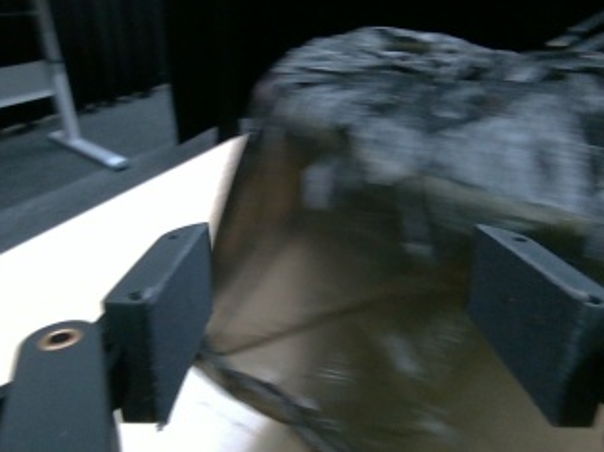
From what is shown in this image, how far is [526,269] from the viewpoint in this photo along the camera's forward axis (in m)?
0.079

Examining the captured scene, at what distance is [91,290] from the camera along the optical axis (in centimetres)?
33.7

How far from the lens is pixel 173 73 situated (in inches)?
58.30

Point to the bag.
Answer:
[472, 186]

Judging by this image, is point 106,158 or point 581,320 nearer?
point 581,320

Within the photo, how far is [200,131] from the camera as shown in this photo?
5.595 feet

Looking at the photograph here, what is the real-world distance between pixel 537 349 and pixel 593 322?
0.043ft

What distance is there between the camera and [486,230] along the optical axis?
0.094 metres

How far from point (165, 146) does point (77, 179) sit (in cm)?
44.2

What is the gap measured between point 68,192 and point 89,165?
221 millimetres

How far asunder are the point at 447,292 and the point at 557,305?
6.8cm

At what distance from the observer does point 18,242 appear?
133.6 centimetres

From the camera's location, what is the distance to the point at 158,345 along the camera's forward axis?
0.068 meters

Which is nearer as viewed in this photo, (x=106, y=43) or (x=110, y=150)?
(x=110, y=150)

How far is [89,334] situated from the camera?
0.205ft

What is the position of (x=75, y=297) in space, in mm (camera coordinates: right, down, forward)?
(-180, 57, 328)

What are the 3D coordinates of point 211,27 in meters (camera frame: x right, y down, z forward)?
(-0.330, -0.728, 1.509)

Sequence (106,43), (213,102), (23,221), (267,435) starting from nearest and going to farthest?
(267,435) < (23,221) < (213,102) < (106,43)
